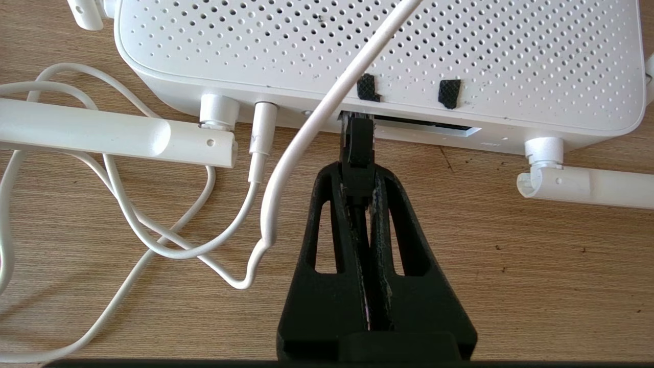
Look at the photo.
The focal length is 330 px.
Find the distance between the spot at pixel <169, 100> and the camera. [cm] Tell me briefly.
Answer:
Close to 13.6 cm.
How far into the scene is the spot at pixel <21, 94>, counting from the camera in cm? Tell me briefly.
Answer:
14.3 cm, roughly.
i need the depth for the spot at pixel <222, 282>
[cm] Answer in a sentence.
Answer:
Its depth is about 14.2 cm.
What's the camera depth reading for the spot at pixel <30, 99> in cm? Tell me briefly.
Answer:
Roughly 13.7 cm from the viewpoint.
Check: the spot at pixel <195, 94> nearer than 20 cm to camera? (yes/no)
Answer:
Yes
